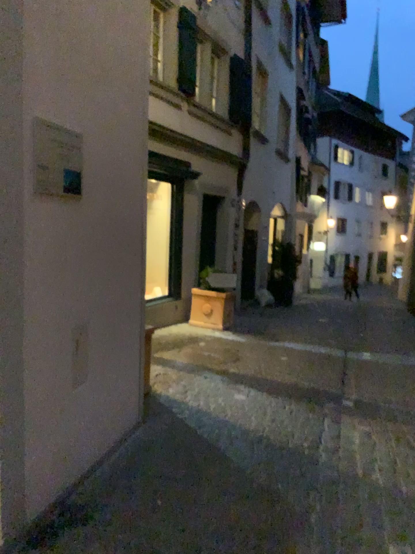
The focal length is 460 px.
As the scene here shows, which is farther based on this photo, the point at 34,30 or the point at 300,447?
the point at 300,447

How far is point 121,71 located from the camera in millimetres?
2535

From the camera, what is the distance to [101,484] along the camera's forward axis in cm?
232

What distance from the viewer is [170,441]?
287cm

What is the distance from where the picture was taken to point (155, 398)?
3.60 m

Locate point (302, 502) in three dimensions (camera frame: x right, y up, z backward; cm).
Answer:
(48, -115, -232)

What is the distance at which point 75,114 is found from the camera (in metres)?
2.11

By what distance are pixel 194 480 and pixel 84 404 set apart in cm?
70

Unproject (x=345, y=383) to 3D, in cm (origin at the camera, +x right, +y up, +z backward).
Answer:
(129, -104, -431)

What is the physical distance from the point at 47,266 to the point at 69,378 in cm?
58

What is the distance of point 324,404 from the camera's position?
3.76m

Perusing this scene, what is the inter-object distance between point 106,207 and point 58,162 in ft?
1.77

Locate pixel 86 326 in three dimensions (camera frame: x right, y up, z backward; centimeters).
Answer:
(-61, -28, -234)

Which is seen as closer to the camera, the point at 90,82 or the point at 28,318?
the point at 28,318

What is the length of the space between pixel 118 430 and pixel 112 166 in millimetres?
1553

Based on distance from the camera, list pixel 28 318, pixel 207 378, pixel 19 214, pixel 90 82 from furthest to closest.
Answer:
pixel 207 378, pixel 90 82, pixel 28 318, pixel 19 214

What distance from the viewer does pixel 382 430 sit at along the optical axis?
3.28 metres

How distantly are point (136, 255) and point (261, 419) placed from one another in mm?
1537

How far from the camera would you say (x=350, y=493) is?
2.43 metres

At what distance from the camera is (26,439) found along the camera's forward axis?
189 cm

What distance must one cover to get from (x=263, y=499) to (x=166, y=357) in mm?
2531

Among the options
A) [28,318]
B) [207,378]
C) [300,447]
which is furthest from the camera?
[207,378]
